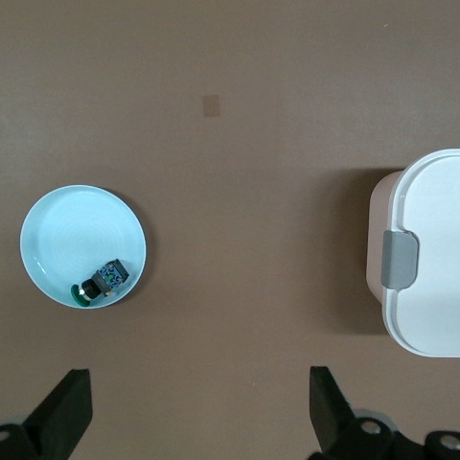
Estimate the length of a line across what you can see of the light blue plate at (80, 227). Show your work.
Physical size ≈ 18.4 cm
Edges: (20, 246), (145, 246)
Apparent size = 145 - 20 = 125 px
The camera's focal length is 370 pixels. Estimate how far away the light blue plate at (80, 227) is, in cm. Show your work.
Depth = focal length * physical size / apparent size = 370 * 18.4 / 125 = 54.5 cm
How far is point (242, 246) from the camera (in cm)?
56.1
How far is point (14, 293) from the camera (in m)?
0.577
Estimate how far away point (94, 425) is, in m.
0.612
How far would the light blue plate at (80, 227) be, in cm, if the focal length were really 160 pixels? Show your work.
Depth = focal length * physical size / apparent size = 160 * 18.4 / 125 = 23.6 cm
